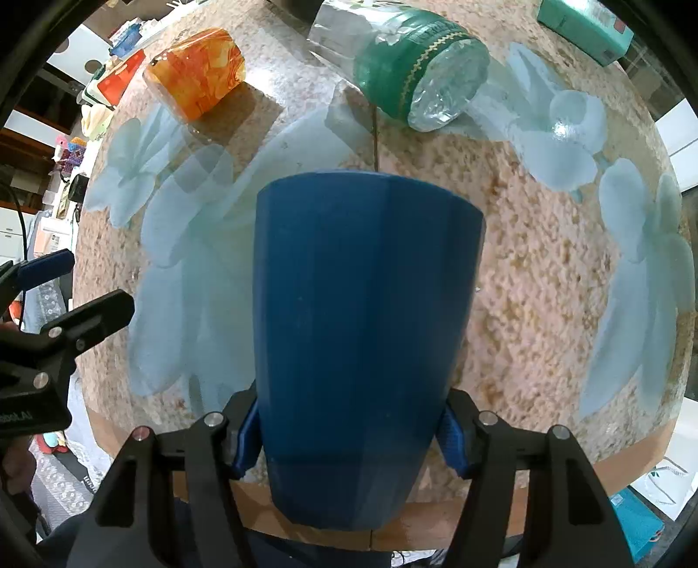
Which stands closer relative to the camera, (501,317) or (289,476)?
(289,476)

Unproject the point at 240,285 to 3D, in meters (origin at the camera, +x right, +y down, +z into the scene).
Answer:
(-0.060, -0.006, 0.137)

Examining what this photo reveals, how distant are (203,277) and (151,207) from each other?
0.08m

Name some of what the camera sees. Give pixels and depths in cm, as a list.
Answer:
- dark blue faceted cup (361, 331): 5.7 cm
- round table (536, 279): 11.5 cm

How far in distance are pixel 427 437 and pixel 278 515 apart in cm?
14.3

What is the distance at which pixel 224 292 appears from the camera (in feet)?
0.46

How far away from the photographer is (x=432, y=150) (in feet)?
0.41

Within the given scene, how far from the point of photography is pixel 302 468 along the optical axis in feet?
0.22

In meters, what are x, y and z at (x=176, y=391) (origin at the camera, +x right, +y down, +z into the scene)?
(-0.118, 0.064, 0.145)

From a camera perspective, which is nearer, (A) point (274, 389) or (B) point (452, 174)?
(A) point (274, 389)

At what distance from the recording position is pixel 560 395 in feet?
0.36

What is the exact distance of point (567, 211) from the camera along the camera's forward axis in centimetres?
11.1

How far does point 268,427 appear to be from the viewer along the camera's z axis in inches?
2.81

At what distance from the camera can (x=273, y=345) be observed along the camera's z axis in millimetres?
65

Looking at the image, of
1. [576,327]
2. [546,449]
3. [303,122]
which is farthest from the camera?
[303,122]

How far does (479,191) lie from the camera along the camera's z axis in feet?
0.39

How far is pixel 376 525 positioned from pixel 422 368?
71mm

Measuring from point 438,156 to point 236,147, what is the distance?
0.400 ft
